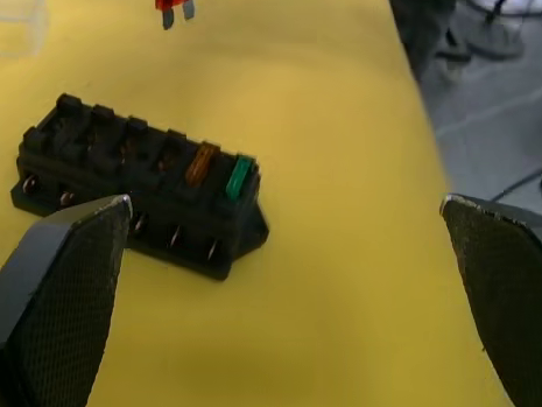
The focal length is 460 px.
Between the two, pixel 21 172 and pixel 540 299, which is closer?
pixel 540 299

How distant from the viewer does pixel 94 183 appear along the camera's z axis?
6.51 inches

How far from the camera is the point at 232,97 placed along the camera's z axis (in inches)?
9.53

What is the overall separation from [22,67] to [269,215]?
148mm

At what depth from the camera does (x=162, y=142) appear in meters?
0.175

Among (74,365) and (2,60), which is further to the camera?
(2,60)

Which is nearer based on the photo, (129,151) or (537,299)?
(537,299)

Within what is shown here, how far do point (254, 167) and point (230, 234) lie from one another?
3.0 centimetres

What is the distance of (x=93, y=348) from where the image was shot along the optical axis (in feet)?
0.256

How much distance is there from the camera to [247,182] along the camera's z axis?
6.88 inches

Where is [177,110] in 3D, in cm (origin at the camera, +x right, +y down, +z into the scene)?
(-4.8, -4.8, 22.6)

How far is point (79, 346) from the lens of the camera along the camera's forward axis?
72mm

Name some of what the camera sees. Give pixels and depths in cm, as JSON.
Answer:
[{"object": "fuse box", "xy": [139, 186], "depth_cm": 16.3}]

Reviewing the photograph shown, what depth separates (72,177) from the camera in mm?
166

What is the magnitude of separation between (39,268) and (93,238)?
16mm

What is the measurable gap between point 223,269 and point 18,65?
0.506 ft

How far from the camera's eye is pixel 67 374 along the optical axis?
68 millimetres

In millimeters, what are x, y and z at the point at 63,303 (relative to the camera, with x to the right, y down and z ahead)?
(-31, 15, 66)
